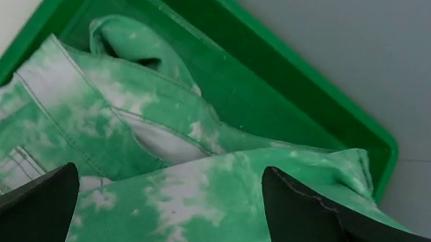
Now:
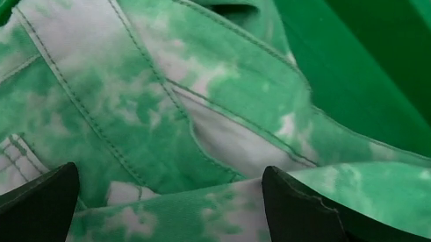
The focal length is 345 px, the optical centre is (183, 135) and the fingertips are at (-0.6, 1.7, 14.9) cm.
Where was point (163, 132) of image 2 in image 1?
[115, 140]
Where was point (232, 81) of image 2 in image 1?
[155, 104]
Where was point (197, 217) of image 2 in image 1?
[142, 192]
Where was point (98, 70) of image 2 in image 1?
[68, 104]
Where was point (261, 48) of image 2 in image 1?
[169, 82]
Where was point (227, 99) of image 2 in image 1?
[153, 115]
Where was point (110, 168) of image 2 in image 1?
[81, 167]
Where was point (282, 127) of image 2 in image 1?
[192, 130]
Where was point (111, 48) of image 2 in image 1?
[75, 91]
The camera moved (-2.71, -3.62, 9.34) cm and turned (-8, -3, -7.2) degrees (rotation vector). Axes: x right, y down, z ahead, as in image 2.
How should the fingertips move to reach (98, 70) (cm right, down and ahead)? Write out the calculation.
Same point in image 1: (68, 104)
Lens distortion: small
Without the rotation = (68, 104) rotated by (8, 3, 7.2) degrees = (93, 42)
Parallax in y = 42 - 70 = -28 px
Pixels from centre = 42 - 135 = -93 px
Depth = (focal length * move down - pixels from centre * move ahead) / parallax = (345 * (-3.62) - (-93) * 9.34) / (-28) = (-1248.9 - (-868.62)) / (-28) = -380.28 / (-28) = 13.6 cm
Right of the camera = (x - centre x) * depth / focal length = (98 - 183) * 13.6 / 345 = -3.4 cm
Down from the camera = (y - centre y) * depth / focal length = (70 - 135) * 13.6 / 345 = -2.6 cm
From the fingertips = (right, down, depth) - fingertips = (-3.4, -2.6, 13.6) - (-0.6, 1.7, 14.9) = (-2.8, -4.3, -1.3) cm
Between the fingers? no
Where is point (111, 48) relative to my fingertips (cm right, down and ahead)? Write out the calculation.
Same point in image 1: (75, 91)
Lens distortion: small
Without the rotation = (75, 91) rotated by (8, 3, 7.2) degrees = (101, 30)
Parallax in y = 30 - 48 = -18 px
Pixels from centre = 30 - 135 = -105 px
Depth = (focal length * move down - pixels from centre * move ahead) / parallax = (345 * (-3.62) - (-105) * 9.34) / (-18) = (-1248.9 - (-980.7)) / (-18) = -268.2 / (-18) = 14.9 cm
Right of the camera = (x - centre x) * depth / focal length = (111 - 183) * 14.9 / 345 = -3.1 cm
Down from the camera = (y - centre y) * depth / focal length = (48 - 135) * 14.9 / 345 = -3.8 cm
From the fingertips = (right, down, depth) - fingertips = (-3.1, -3.8, 14.9) - (-0.6, 1.7, 14.9) = (-2.5, -5.5, 0.0) cm
Between the fingers? no
